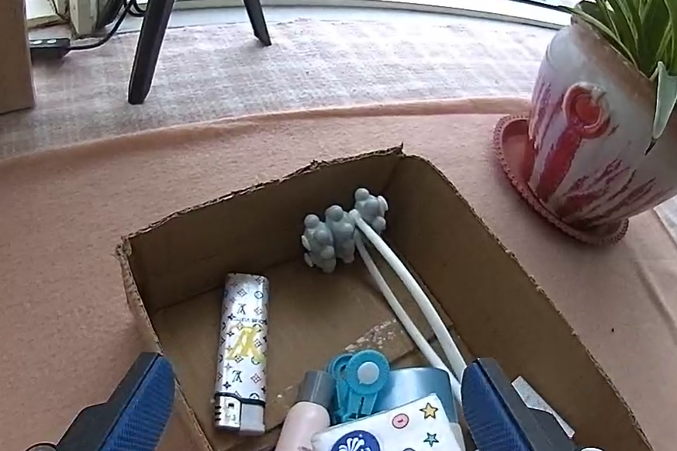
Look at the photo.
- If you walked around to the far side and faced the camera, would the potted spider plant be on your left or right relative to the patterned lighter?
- left
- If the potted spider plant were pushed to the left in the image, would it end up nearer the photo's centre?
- yes
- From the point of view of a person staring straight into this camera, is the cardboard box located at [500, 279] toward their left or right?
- left
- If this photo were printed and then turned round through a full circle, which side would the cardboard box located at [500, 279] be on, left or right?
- right
